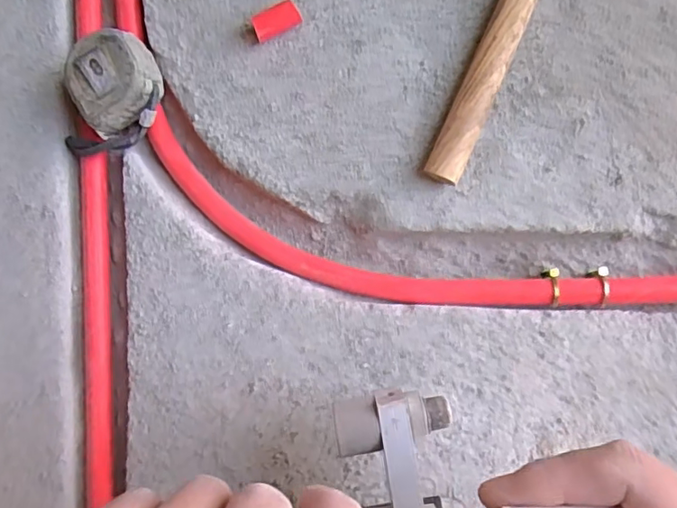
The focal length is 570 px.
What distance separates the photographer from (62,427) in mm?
444

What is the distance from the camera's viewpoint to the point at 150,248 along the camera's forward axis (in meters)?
0.445

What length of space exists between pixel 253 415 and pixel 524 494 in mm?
281

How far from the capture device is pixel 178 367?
17.37 inches

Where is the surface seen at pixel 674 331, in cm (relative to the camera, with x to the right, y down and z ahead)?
(25.6, 5.9, 43.4)

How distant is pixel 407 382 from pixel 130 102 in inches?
11.55

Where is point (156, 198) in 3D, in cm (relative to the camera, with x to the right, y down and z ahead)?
(-14.2, -4.4, 44.6)

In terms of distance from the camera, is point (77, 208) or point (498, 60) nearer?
point (498, 60)

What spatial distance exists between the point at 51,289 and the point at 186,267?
106 mm

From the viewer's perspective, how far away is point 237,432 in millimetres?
438

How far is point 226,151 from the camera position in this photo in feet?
1.460

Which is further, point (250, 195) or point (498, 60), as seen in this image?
point (250, 195)

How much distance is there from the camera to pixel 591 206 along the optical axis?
436 millimetres

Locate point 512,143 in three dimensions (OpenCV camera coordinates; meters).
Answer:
(0.133, -0.084, 0.437)

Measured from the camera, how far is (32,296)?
0.443m

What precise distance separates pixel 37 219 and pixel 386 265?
278 millimetres

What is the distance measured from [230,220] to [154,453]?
0.619ft

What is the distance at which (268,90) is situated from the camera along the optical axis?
1.455ft

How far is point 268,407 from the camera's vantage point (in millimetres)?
439

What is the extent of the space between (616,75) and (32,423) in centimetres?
52.3
